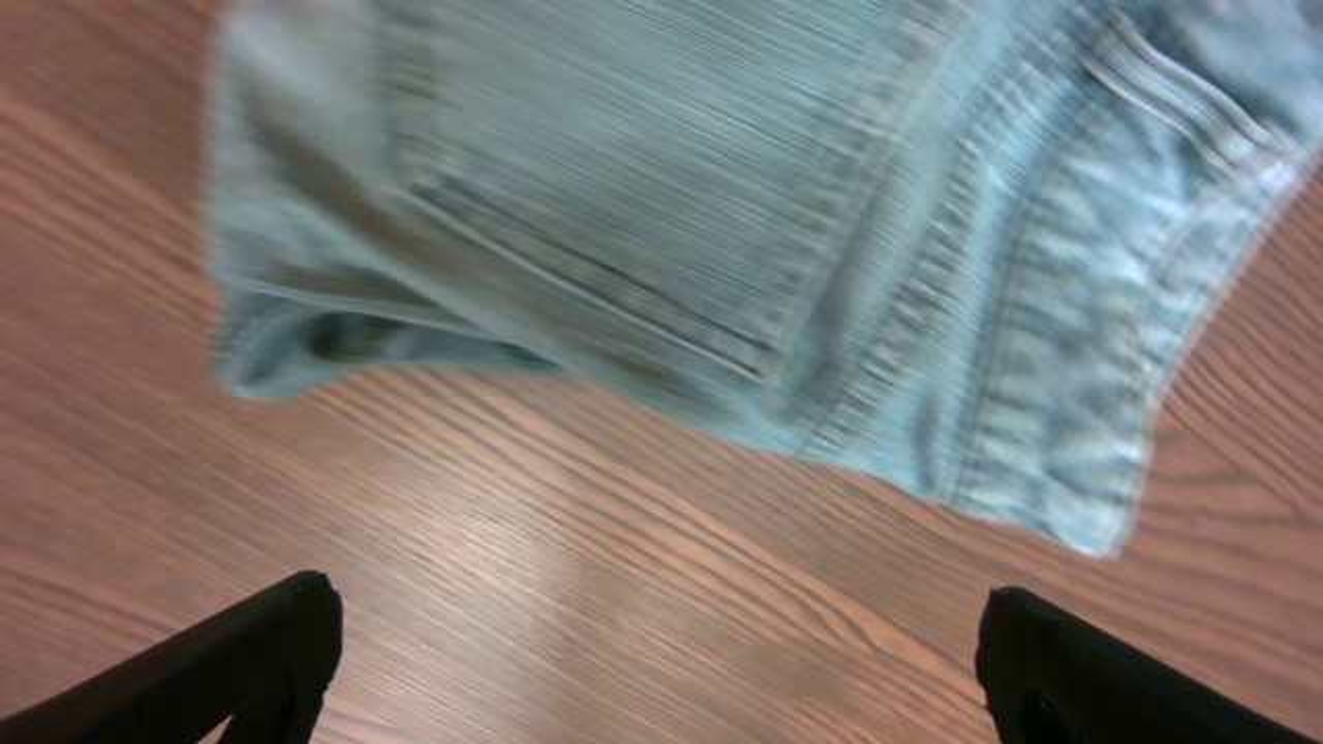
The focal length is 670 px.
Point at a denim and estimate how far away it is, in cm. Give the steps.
Location: (871, 224)
Edge pixels: (213, 277), (1233, 277)
Size in pixels = 1233 − 213 = 1020 px
Actual size ≈ 33.9 cm
Distance from the camera = focal length × actual size ÷ size in pixels = 670 × 33.9 ÷ 1020 = 22.3 cm
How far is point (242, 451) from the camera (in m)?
0.245
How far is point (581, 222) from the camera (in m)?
0.217
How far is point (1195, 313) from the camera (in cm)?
22.4
